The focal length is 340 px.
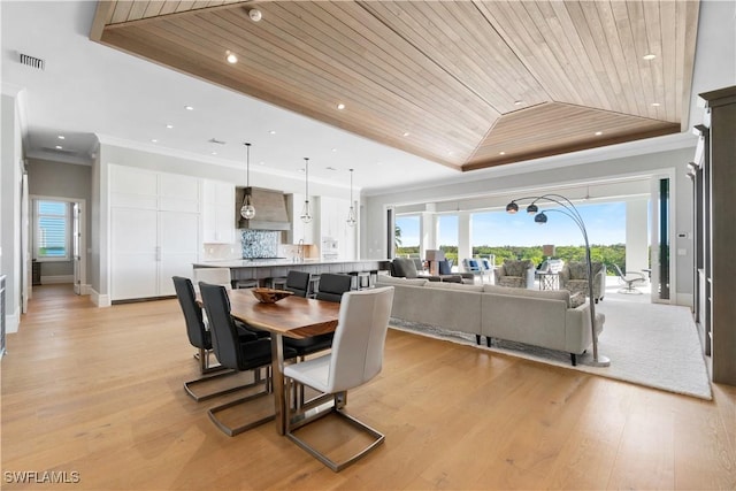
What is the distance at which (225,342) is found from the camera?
221 centimetres

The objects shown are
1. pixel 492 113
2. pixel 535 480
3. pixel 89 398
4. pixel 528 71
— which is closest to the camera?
pixel 535 480

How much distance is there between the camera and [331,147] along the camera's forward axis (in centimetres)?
672

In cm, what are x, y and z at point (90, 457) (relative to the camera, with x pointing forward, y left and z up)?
(187, 151, -115)

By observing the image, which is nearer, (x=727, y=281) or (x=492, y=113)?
(x=727, y=281)

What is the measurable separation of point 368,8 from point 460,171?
6.09 m

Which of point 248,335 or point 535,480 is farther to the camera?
point 248,335

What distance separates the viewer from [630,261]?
10.9m

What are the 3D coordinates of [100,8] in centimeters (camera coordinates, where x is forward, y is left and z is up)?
(281, 218, 193)

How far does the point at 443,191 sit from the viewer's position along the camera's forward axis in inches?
388

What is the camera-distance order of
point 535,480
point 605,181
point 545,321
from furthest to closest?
point 605,181
point 545,321
point 535,480

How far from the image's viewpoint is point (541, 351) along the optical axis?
3.70m

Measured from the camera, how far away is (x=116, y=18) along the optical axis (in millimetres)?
3059

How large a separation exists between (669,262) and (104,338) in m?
9.22

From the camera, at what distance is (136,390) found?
2713mm

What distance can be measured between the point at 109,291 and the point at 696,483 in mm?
7714

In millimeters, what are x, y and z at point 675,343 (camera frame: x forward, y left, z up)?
(3963, -3540, -1125)

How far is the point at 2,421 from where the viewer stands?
223 centimetres

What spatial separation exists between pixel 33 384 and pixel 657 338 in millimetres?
6343

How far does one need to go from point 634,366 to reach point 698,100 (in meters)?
3.71

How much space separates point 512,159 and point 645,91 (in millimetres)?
3308

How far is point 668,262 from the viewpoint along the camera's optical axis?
6633 millimetres

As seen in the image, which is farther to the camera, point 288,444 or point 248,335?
point 248,335
